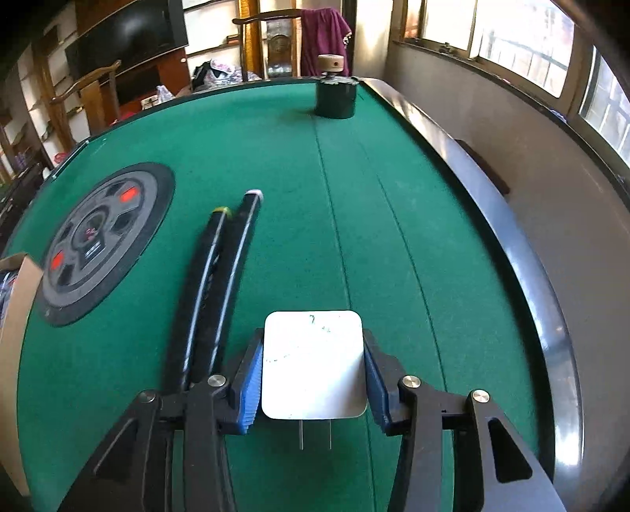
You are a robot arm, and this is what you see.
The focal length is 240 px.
Question: Depth reading at point (x=382, y=263) in centimeters?
Answer: 15.8 cm

Question: Depth reading at point (x=314, y=156) in centimeters?
Answer: 22.8 cm

Question: Depth reading at point (x=487, y=269) in centimeters?
Answer: 15.4 cm

Question: Depth reading at point (x=145, y=102) in centimeters?
Answer: 138.8 cm

Question: Depth reading at point (x=147, y=182) in centimeters?
Answer: 21.7 cm

Question: Depth reading at point (x=449, y=340) in centimeters?
Answer: 12.8 cm

Question: Depth reading at point (x=126, y=226) in centimeters?
Answer: 18.2 cm

